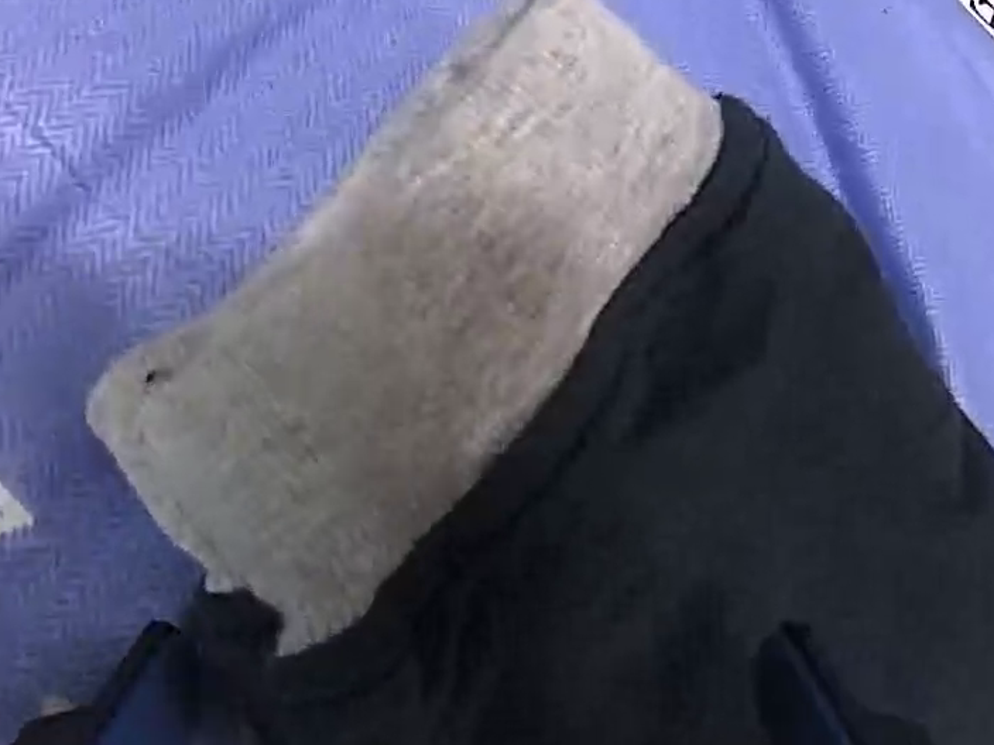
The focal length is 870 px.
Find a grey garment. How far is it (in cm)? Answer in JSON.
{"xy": [307, 426], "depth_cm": 10.1}
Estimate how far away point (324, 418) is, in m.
0.101
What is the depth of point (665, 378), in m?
0.123
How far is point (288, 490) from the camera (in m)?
0.099
